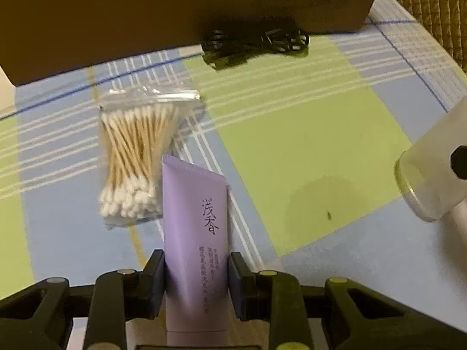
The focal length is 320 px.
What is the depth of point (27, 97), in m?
0.239
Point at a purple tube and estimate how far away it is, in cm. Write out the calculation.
Position in the image: (196, 244)
Edge pixels: (164, 251), (227, 250)
Size in the image = sqrt((227 - 164)^2 + (251 - 250)^2) = 63 px
Physical size ≈ 3.1 cm
Distance from the camera = focal length * physical size / size in the image = 320 * 3.1 / 63 = 15.7 cm
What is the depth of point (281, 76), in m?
0.249
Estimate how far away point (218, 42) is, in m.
0.244
